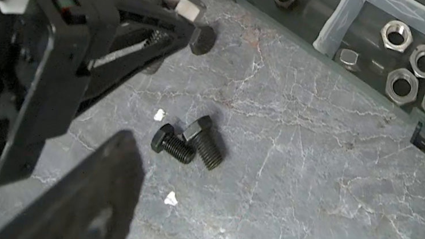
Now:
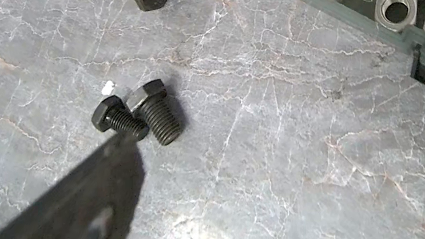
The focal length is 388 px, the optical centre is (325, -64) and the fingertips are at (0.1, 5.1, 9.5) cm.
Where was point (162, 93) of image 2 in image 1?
[209, 126]
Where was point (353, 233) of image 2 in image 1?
out of view
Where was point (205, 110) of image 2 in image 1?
[242, 144]
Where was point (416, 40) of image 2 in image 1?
[419, 120]
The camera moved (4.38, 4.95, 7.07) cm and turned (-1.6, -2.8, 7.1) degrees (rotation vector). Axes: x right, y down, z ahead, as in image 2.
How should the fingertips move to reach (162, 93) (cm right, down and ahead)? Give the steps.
Match in image 1: (209, 126)
Lens distortion: small
With the camera's turn undone = (209, 126) rotated by (1.6, 2.8, -7.1) degrees = (254, 122)
Shift in x = 254 − 162 = 92 px
Pixels from centre = 254 − 325 = -71 px
Depth = (focal length × move right − pixels from centre × move ahead) ÷ shift = (388 × 4.38 − (-71) × 7.07) ÷ 92 = (1699.44 − (-501.97)) ÷ 92 = 2201.41 ÷ 92 = 23.9 cm
Right of the camera ≈ -10.1 cm
Down from the camera ≈ 9.1 cm
From the fingertips = (right, down, depth) − fingertips = (-10.1, 9.1, 23.9) − (0.1, 5.1, 9.5) = (-10.2, 4.0, 14.4) cm
Between the fingers? no
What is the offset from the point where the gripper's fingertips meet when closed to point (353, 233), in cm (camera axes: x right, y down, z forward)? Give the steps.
Match in image 1: out of view, so can't triangulate
Depth ≈ 19.3 cm
Right of the camera ≈ 1.4 cm
Down from the camera ≈ 13.8 cm
From the fingertips = (right, down, depth) − fingertips = (1.4, 13.8, 19.3) − (0.1, 5.1, 9.5) = (1.3, 8.7, 9.8) cm
Between the fingers? no
